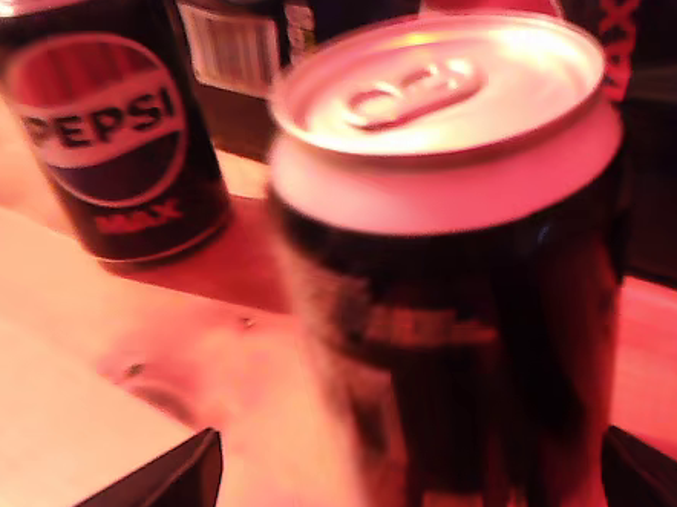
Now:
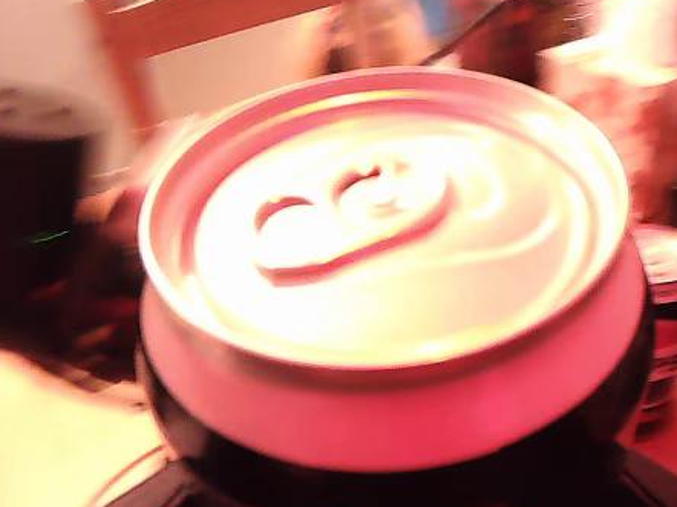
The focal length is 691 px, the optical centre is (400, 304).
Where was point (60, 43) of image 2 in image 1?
out of view
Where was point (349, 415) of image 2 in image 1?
moved
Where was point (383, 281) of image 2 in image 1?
moved
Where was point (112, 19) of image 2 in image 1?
out of view
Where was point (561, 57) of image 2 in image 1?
out of view
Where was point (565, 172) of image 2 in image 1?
moved
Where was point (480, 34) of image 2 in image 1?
out of view
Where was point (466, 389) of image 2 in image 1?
moved
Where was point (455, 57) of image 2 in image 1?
out of view
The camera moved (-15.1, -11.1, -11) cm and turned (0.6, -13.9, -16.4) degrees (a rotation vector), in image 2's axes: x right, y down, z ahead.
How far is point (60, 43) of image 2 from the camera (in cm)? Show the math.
Same point in image 1: out of view, so can't triangulate
Depth ~ 155.1 cm
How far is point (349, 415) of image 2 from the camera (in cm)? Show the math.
Same point in image 1: it moved, so can't triangulate
Depth ~ 6.9 cm
